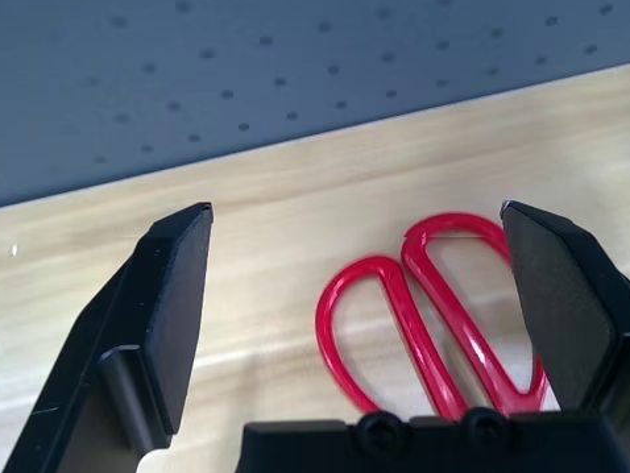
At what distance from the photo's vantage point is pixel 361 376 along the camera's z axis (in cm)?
21.1

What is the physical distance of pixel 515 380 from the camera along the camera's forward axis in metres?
0.197

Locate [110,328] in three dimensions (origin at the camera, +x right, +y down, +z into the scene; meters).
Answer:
(-0.032, 0.014, 0.083)

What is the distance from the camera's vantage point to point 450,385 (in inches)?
7.64

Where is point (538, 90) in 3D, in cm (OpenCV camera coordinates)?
(10.8, -7.1, 24.3)

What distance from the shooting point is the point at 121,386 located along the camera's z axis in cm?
8.2

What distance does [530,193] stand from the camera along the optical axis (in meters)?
0.221

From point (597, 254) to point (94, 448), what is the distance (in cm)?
8.9

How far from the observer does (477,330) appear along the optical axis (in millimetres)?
201

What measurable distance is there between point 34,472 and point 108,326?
0.024 metres

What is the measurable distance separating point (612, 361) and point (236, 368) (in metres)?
0.162

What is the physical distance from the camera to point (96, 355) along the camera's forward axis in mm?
79

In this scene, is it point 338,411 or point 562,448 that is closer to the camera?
point 562,448

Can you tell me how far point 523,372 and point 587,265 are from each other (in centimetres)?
11.9

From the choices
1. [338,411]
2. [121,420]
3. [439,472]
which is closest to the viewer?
[439,472]

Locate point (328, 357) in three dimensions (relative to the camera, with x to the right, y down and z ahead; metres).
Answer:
(0.006, 0.048, 0.208)

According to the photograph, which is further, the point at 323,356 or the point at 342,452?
the point at 323,356

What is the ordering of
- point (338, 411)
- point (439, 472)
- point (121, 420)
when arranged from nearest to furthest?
point (439, 472), point (121, 420), point (338, 411)

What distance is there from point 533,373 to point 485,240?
0.057 m

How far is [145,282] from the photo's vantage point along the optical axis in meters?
0.092

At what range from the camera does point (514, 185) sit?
225 millimetres

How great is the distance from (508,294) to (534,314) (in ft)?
0.343

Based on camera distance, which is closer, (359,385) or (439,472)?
(439,472)
